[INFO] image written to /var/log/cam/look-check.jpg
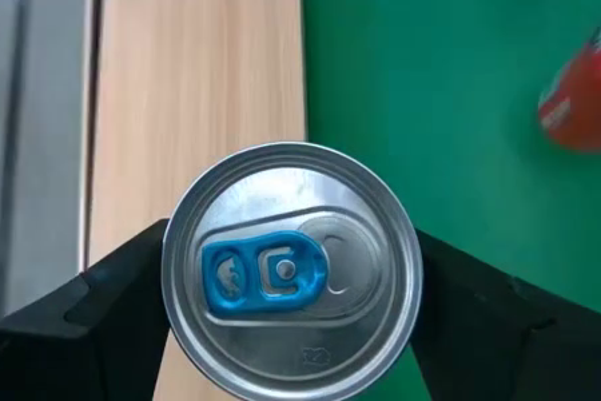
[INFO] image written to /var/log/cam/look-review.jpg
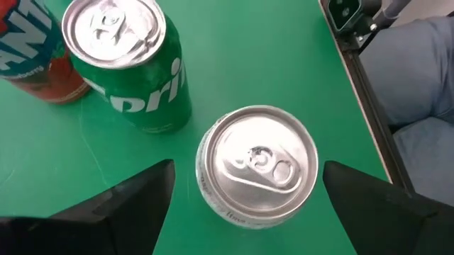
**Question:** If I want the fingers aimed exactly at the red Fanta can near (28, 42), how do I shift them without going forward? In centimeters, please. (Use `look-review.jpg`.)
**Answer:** Left by 15.0 cm and up by 5.8 cm.

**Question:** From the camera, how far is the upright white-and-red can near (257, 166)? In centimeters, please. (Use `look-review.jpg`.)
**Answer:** 10.6 cm.

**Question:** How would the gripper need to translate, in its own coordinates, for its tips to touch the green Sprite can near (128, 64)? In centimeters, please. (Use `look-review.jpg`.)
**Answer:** Left by 6.2 cm, up by 4.7 cm and forward by 2.5 cm.

